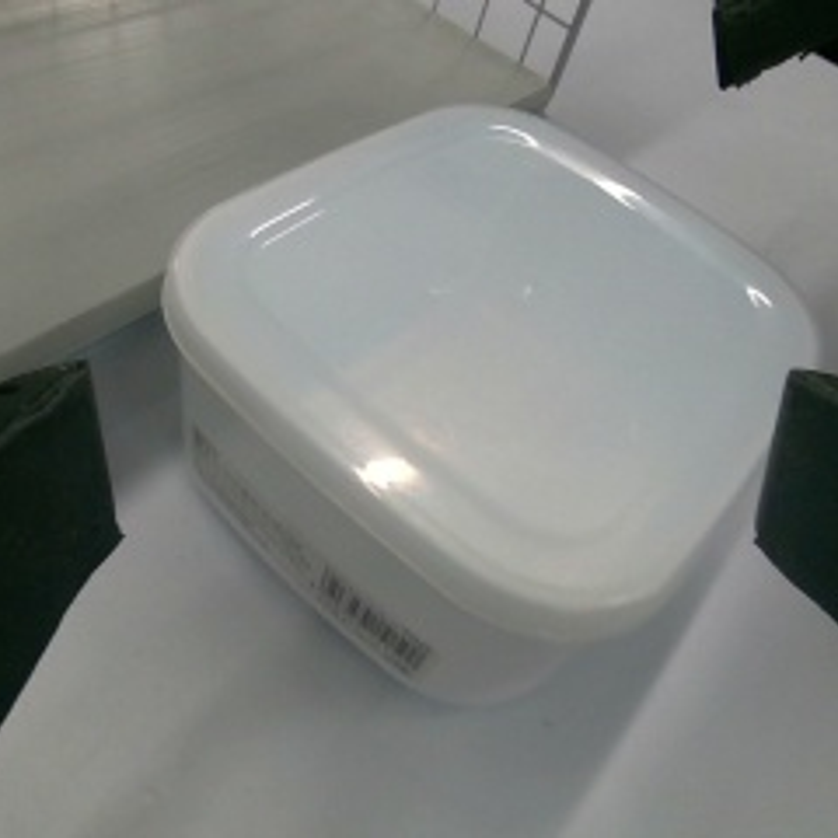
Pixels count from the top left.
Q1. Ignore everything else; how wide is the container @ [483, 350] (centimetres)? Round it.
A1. 11

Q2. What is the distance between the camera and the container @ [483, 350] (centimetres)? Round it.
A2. 14

